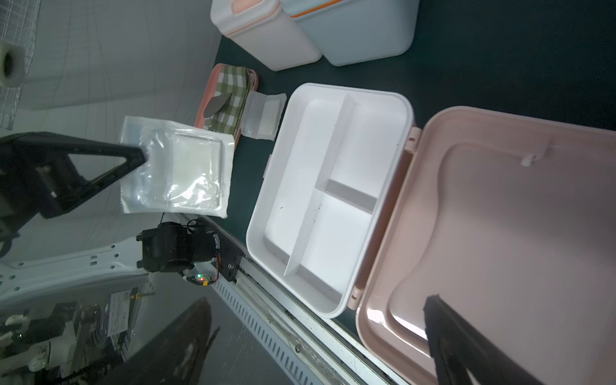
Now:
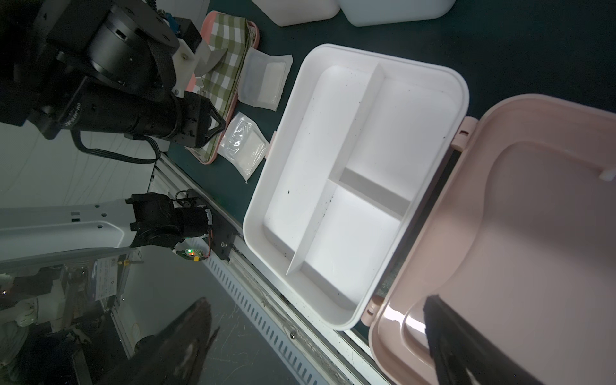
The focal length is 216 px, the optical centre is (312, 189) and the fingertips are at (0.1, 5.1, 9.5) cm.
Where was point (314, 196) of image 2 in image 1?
[304, 205]
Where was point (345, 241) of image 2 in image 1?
[332, 241]
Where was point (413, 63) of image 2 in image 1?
[371, 91]
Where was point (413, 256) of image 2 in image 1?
[386, 246]
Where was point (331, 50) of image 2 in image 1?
[311, 87]
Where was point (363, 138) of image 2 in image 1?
[341, 153]
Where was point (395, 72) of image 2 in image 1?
[361, 99]
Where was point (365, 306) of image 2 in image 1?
[350, 292]
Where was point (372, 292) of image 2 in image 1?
[354, 278]
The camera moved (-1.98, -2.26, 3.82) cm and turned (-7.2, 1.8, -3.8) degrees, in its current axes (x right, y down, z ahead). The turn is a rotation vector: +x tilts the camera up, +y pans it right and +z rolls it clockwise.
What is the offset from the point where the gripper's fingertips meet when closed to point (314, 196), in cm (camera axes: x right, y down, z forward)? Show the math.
In image 1: (304, 205)
Lens distortion: small
With the camera's turn undone = (304, 205) rotated by (7.2, -1.8, 3.8) degrees = (297, 177)
Parallax in y = 177 - 196 = -19 px
Pixels from centre = 177 - 189 = -12 px
Depth = (focal length × move down - pixels from centre × move ahead) / parallax = (216 × (-2.26) - (-12) × 3.82) / (-19) = (-488.16 - (-45.84)) / (-19) = -442.32 / (-19) = 23.3 cm
Right of the camera = (x - centre x) × depth / focal length = (314 - 312) × 23.3 / 216 = 0.2 cm
Down from the camera = (y - centre y) × depth / focal length = (196 - 189) × 23.3 / 216 = 0.8 cm
Offset = (right, down, depth) - fingertips = (0.2, 0.8, 23.3) - (0.1, 5.1, 9.5) = (0.1, -4.3, 13.8) cm
Between the fingers? no
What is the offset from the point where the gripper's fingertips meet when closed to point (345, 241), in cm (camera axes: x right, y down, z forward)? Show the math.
In image 1: (332, 241)
Lens distortion: small
With the camera's turn undone = (332, 241) rotated by (7.2, -1.8, 3.8) degrees = (322, 214)
Parallax in y = 214 - 241 = -27 px
Pixels from centre = 214 - 189 = 25 px
Depth = (focal length × move down - pixels from centre × move ahead) / parallax = (216 × (-2.26) - 25 × 3.82) / (-27) = (-488.16 - 95.5) / (-27) = -583.66 / (-27) = 21.6 cm
Right of the camera ≈ 3.3 cm
Down from the camera ≈ 4.9 cm
Offset = (right, down, depth) - fingertips = (3.3, 4.9, 21.6) - (0.1, 5.1, 9.5) = (3.2, -0.2, 12.1) cm
Between the fingers? no
